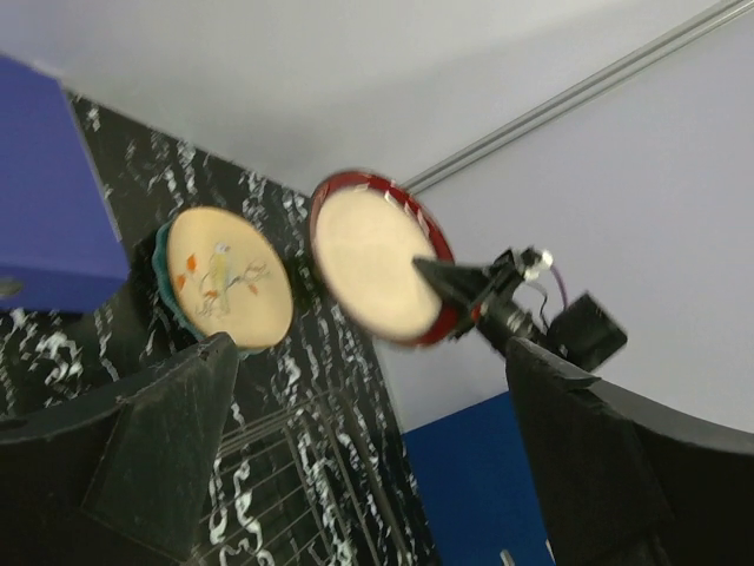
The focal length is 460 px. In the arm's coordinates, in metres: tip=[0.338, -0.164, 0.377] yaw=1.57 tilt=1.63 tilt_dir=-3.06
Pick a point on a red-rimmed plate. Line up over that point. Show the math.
Red-rimmed plate: at (346, 179)
Going straight down, the gripper lands: left of the picture
Gap right in the picture ≈ 0.085 m
Gap up in the picture ≈ 0.317 m
Picture right, in the arm's axes = (cos(yaw), sin(yaw)) = (cos(1.57), sin(1.57)) = (0.001, 1.000)
Picture up, in the arm's axes = (-sin(yaw), cos(yaw)) = (-1.000, 0.001)
Move = gap right × picture right + gap up × picture up = 0.085 × (0.001, 1.000) + 0.317 × (-1.000, 0.001) = (-0.317, 0.085) m
New position = tip + move = (0.338, -0.164) + (-0.317, 0.085) = (0.021, -0.079) m
Distance to move = √((-0.317)² + 0.085²) = 0.328 m
Lined up to begin with (within 0.02 m)? 0.328 ≥ 0.02, so no
